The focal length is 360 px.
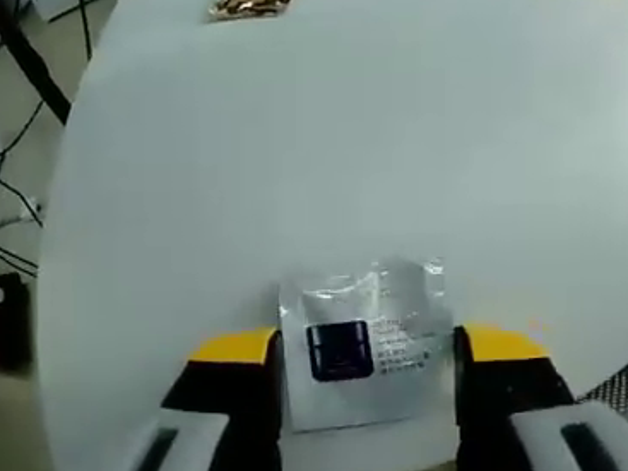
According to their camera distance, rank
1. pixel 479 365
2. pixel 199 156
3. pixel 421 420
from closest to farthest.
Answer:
pixel 479 365 < pixel 421 420 < pixel 199 156

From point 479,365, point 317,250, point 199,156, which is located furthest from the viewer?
point 199,156

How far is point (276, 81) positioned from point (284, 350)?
5.72 inches

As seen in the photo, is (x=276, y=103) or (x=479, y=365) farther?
(x=276, y=103)

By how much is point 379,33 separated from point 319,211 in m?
0.128

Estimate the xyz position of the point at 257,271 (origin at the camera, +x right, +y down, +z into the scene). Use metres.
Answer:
(-0.024, 0.015, 0.151)

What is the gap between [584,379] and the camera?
110mm

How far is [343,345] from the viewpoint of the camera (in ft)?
0.401

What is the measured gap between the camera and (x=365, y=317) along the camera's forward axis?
0.126 m

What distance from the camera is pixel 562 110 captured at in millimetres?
158

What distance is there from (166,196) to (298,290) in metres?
0.088

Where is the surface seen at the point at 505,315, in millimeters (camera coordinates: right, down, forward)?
(74, 35, 128)

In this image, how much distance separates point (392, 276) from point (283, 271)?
45 mm

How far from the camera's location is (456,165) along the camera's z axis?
0.512ft

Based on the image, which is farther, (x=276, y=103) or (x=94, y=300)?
(x=276, y=103)

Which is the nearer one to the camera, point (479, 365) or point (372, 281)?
point (479, 365)

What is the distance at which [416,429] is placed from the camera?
0.118 m

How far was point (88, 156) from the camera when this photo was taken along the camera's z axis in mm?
194

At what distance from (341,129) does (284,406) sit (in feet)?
0.422

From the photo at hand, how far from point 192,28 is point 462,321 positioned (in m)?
0.261

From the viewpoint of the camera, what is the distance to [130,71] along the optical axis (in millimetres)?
220

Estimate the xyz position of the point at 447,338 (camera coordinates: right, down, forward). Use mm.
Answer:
(46, 38, 120)

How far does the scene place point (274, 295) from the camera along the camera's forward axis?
0.147m
